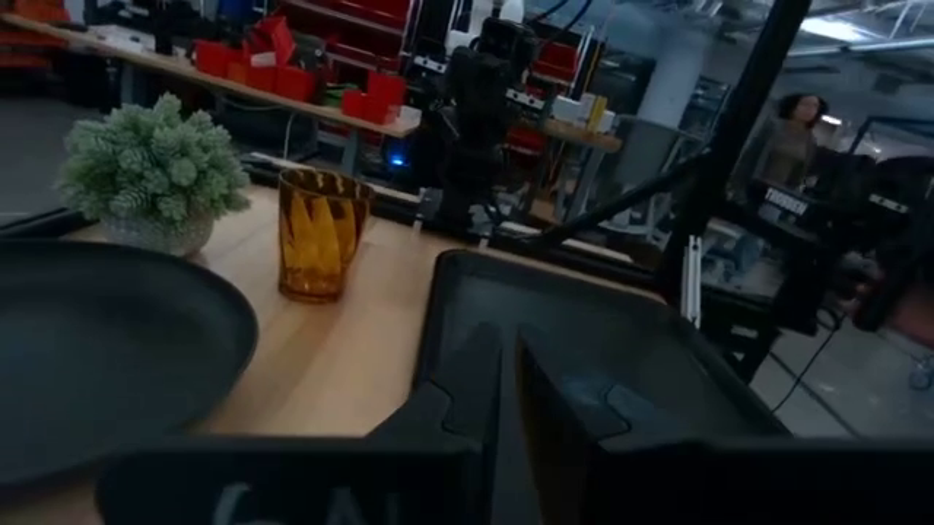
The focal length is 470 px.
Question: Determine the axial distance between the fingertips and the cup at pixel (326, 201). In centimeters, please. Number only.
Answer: 31.2

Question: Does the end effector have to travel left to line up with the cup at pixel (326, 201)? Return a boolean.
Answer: True

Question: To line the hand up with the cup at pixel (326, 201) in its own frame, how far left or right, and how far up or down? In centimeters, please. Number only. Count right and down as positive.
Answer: (-13.8, 3.2)

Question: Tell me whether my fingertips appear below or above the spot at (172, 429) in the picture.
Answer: Above

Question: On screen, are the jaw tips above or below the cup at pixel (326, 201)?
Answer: Below

